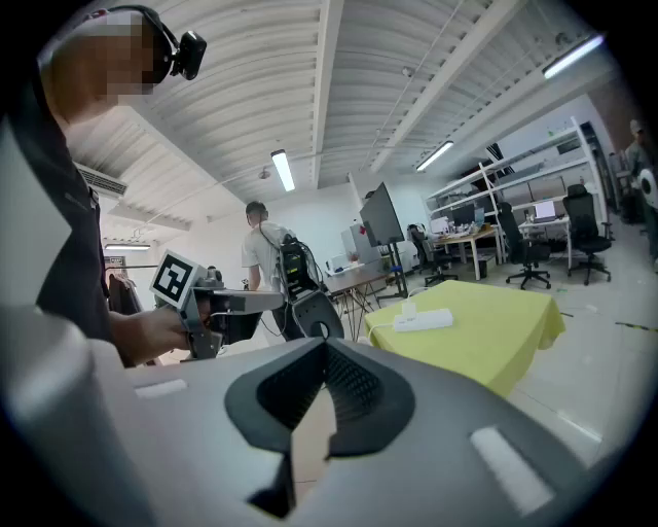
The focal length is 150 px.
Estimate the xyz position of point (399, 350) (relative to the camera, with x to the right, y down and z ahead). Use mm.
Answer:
(226, 287, 435)

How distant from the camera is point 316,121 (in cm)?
154.9

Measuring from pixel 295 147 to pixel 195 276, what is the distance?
2.661 m

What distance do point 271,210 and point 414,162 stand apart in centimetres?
395.5

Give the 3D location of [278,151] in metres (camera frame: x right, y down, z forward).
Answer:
(-0.631, -1.352, 1.642)

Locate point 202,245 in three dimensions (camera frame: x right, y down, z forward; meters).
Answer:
(-3.114, -0.381, 3.177)

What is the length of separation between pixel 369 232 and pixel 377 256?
74.0 centimetres

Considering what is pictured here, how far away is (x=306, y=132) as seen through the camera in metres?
1.825

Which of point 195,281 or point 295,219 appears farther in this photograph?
point 295,219

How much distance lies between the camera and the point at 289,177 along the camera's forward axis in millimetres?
2299

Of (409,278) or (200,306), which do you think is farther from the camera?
(409,278)

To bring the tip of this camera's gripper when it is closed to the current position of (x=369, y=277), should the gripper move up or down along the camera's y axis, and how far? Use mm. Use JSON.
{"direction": "down", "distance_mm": 116}

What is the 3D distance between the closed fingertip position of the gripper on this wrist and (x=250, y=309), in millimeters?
134

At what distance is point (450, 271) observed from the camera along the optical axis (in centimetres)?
274.1

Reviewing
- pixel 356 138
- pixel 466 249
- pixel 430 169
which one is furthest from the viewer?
pixel 430 169

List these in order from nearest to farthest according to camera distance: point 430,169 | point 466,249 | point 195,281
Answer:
point 195,281
point 466,249
point 430,169

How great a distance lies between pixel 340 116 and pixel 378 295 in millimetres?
3058

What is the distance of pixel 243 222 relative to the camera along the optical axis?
3.312 meters

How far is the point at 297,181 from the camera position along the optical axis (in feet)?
10.604

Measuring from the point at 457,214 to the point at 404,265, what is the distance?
1671mm

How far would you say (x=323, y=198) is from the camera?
3.494 meters

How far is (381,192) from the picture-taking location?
166.1 cm

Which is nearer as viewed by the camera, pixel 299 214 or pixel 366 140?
pixel 366 140

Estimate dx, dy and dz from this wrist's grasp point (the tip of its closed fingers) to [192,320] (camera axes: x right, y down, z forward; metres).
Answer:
(-0.162, 0.021, 0.043)

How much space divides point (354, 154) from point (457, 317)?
10.605 feet

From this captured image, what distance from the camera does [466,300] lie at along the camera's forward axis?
0.547 meters

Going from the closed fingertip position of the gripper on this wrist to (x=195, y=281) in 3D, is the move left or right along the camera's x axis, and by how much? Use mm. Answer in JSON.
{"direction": "left", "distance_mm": 167}
